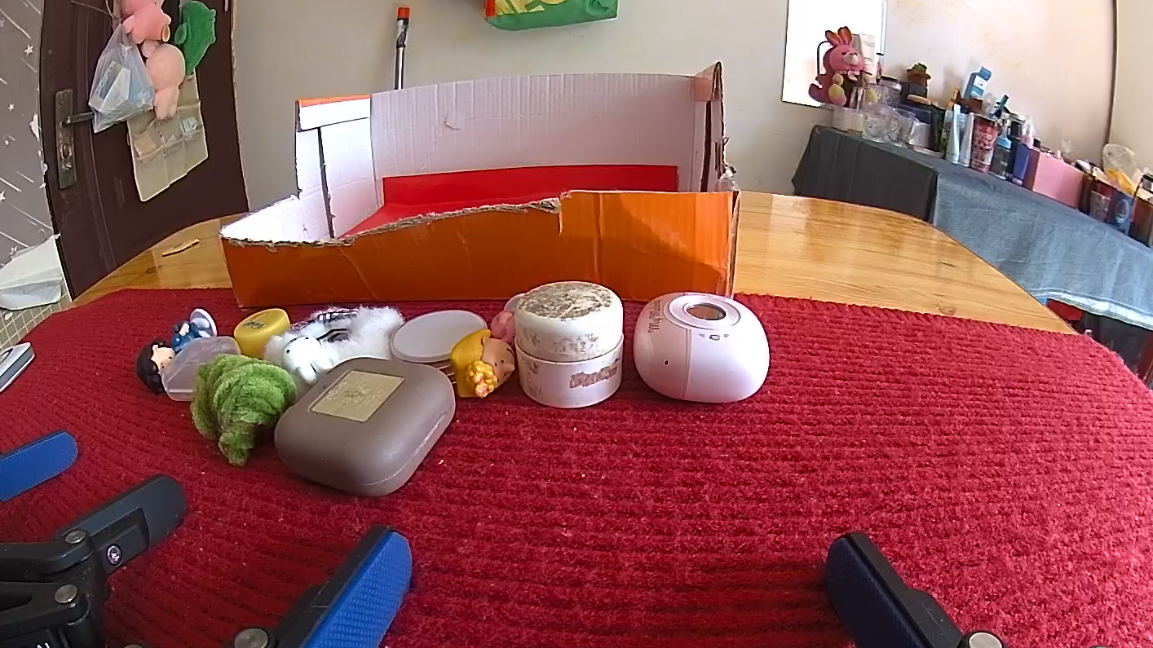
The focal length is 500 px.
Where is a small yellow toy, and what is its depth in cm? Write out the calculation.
Pixel: (481, 359)
Edges: (453, 368), (514, 358)
Apparent span = √((514 - 453)² + (368 - 358)²) = 62 px
Actual span ≈ 2.0 cm
Depth = focal length · actual span / apparent span = 500 · 2.0 / 62 = 16.1 cm
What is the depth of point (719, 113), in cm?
23.9
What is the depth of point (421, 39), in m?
1.07
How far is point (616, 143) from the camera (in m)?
0.37
